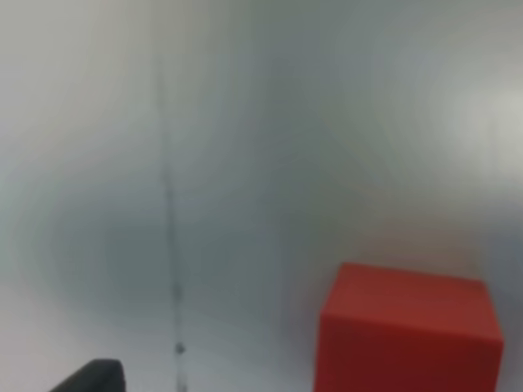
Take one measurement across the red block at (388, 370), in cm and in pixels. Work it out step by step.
Real size ≈ 4.5 cm
Opposite edges: (317, 361), (494, 385)
Size in pixels = √((494 - 317)² + (385 - 361)²) = 179 px
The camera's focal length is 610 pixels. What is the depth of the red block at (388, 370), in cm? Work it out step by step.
Distance = focal length × real size / size in pixels = 610 × 4.5 / 179 = 15.3 cm
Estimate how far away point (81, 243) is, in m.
0.199
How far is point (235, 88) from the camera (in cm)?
17.1
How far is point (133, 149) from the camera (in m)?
0.184
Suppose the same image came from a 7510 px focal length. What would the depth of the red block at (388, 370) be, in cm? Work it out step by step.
Distance = focal length × real size / size in pixels = 7510 × 4.5 / 179 = 188.8 cm
